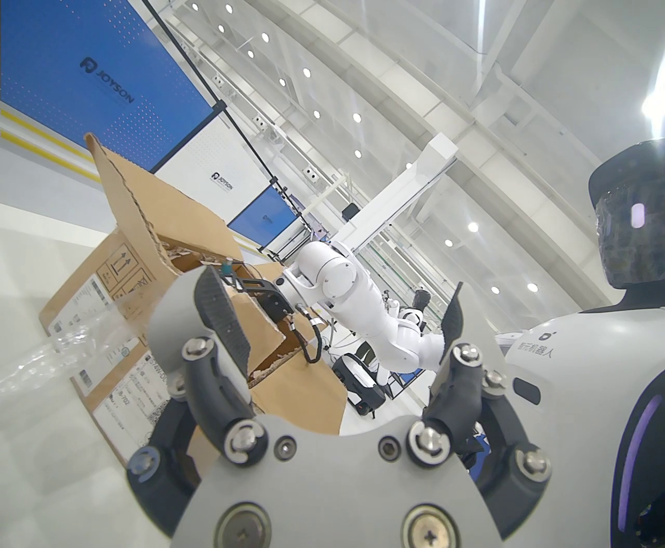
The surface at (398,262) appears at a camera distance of 7.37 m.
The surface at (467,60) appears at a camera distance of 3.88 m.
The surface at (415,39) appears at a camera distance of 4.22 m.
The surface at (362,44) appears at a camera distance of 4.83 m.
